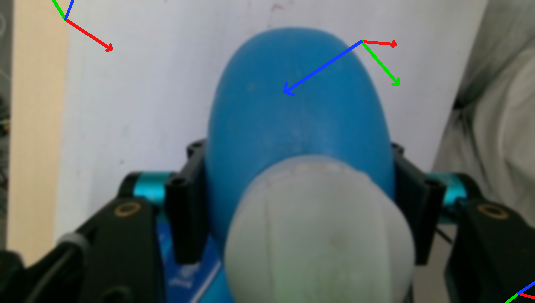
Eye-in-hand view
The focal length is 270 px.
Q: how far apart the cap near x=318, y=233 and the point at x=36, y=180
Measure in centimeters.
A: 50.8 cm
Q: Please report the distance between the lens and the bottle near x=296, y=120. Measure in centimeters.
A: 8.0 cm
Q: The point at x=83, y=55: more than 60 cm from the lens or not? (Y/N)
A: N
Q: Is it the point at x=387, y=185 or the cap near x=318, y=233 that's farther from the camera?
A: the point at x=387, y=185
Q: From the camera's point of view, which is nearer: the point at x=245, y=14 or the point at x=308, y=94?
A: the point at x=308, y=94
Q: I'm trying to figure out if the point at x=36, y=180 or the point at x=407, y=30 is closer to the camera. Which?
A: the point at x=407, y=30
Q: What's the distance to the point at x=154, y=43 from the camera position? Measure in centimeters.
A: 35.0 cm
